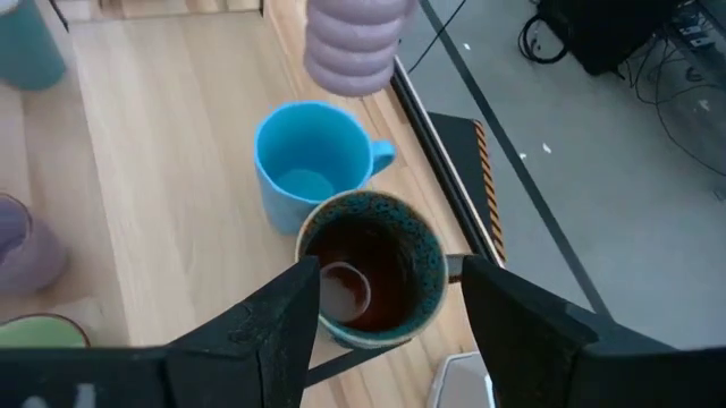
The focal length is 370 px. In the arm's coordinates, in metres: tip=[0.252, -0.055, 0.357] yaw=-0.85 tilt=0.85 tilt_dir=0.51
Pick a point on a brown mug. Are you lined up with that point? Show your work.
Brown mug: at (374, 272)
Where the gripper would land, going straight down: (332, 328)
Error right in the image ≈ 0.046 m
Error up in the image ≈ 0.059 m
Image right, in the arm's axes = (cos(yaw), sin(yaw)) = (cos(-0.85), sin(-0.85)) = (0.660, -0.751)
Image up, in the arm's axes = (-sin(yaw), cos(yaw)) = (0.751, 0.660)
Move = error right * image right + error up * image up = 0.046 * (0.660, -0.751) + 0.059 * (0.751, 0.660) = (0.075, 0.004) m
New position = tip + move = (0.252, -0.055) + (0.075, 0.004) = (0.327, -0.051) m
Distance to move = sqrt(0.075^2 + 0.004^2) = 0.075 m
Lined up (within 0.02 m)? 0.075 >= 0.02, so no
